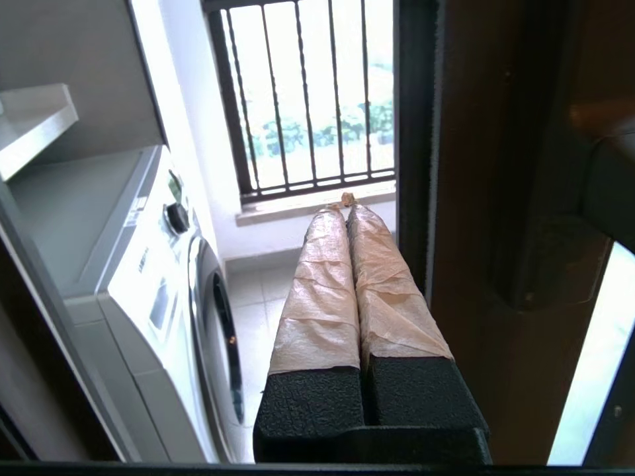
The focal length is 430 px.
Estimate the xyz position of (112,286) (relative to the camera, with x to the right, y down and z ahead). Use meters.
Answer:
(-0.237, 0.056, 0.486)

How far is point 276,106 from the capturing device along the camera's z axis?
1767mm

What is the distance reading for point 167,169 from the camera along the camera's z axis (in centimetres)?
87.1

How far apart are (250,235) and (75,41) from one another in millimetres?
1133

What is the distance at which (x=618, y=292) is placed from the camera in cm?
162.1

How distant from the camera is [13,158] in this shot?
2.148ft

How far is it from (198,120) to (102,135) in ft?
2.309

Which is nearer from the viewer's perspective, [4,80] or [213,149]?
[4,80]

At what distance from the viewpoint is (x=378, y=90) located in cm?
181.8

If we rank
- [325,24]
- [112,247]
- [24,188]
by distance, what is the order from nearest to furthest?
[112,247] < [24,188] < [325,24]

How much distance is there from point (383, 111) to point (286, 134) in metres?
0.433

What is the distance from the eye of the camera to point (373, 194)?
192.0 cm

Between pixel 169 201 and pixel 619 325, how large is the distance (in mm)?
1542

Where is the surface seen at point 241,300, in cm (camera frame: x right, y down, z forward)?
(-32.0, 26.1, 176.9)

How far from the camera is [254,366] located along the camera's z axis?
4.813 ft

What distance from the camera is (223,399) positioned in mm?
753

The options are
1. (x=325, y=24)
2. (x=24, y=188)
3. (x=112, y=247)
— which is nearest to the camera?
(x=112, y=247)

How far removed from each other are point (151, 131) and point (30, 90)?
0.247 m

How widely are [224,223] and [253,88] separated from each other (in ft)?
1.872

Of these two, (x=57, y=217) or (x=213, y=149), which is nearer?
(x=57, y=217)

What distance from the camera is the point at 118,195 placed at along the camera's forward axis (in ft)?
2.312

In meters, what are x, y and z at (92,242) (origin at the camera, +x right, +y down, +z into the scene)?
(-0.308, 0.007, 0.574)

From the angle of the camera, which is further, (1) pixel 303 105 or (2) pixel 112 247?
(1) pixel 303 105
